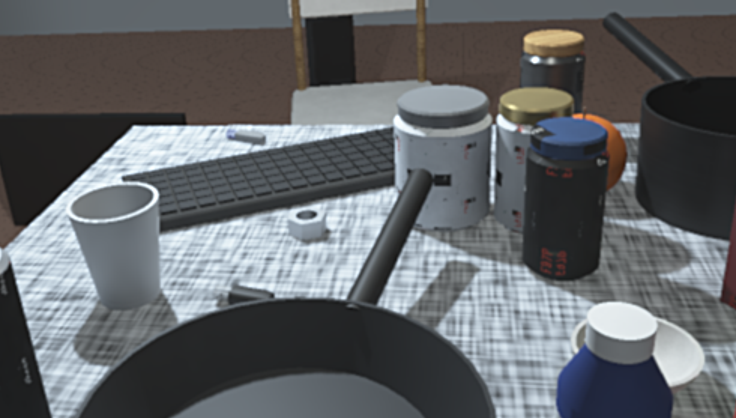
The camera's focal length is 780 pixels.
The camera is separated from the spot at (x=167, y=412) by 51 cm.
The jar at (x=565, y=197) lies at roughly 60 cm from the camera.
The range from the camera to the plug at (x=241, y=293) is 62 cm.
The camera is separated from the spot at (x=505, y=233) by 72 cm.
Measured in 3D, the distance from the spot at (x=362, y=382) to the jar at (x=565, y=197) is 21 cm.
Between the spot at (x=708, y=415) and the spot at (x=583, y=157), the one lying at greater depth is the spot at (x=583, y=157).
